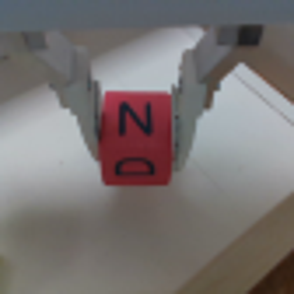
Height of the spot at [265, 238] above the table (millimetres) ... 70
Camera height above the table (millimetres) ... 206
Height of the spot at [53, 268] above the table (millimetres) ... 0
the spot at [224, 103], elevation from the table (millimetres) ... 0
